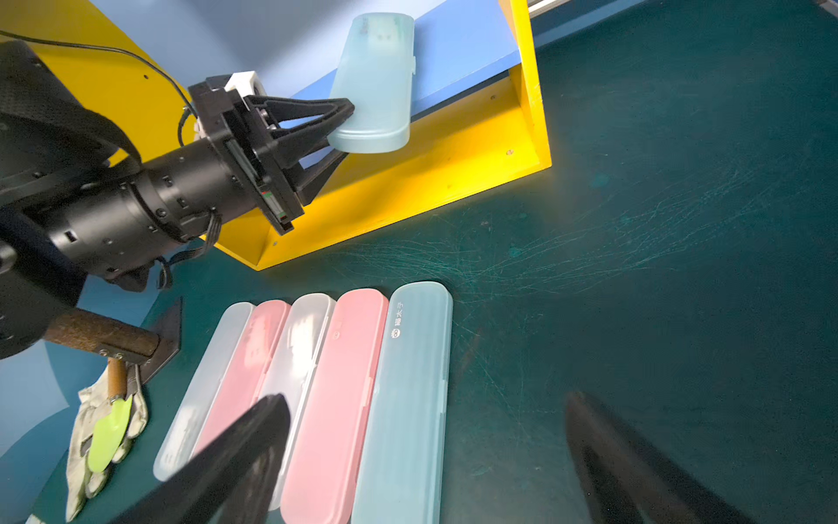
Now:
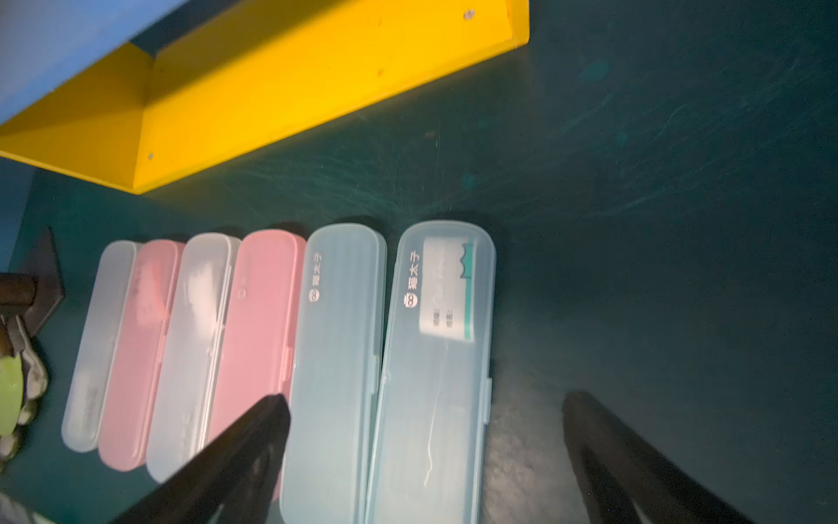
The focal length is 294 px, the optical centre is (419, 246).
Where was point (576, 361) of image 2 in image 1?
[616, 381]
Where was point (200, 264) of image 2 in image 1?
[304, 315]
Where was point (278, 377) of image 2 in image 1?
[359, 402]
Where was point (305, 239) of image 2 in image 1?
[389, 295]
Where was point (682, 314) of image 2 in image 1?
[697, 338]
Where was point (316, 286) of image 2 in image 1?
[397, 326]
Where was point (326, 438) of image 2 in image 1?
[399, 453]
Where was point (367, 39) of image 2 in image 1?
[439, 169]
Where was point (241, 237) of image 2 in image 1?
[335, 298]
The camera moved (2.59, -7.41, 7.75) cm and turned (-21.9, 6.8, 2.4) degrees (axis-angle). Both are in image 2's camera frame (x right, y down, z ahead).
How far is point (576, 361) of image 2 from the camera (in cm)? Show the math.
Match in image 1: (616, 381)
Lens distortion: small, but non-square pixels can throw off triangulation
Depth: about 19.3 cm
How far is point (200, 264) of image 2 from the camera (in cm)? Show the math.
Match in image 1: (304, 315)
Lens distortion: small
With the camera's turn undone = (304, 315) rotated by (21.9, -6.8, -2.4) degrees = (265, 207)
Disparity in x = 265 - 200 = 65 px
Pixels from centre = 265 - 419 = -154 px
Depth = (focal length * move right - pixels from centre * move ahead) / disparity = (294 * 2.59 - (-154) * 7.75) / 65 = (761.46 - (-1193.5)) / 65 = 1954.96 / 65 = 30.1 cm
